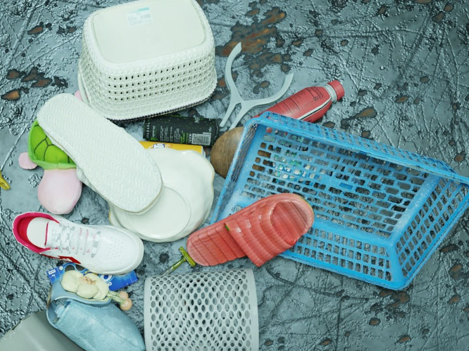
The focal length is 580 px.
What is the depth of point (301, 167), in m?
1.024
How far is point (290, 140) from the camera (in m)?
1.027
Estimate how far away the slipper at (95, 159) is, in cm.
96.7
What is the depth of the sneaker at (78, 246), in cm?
99.6
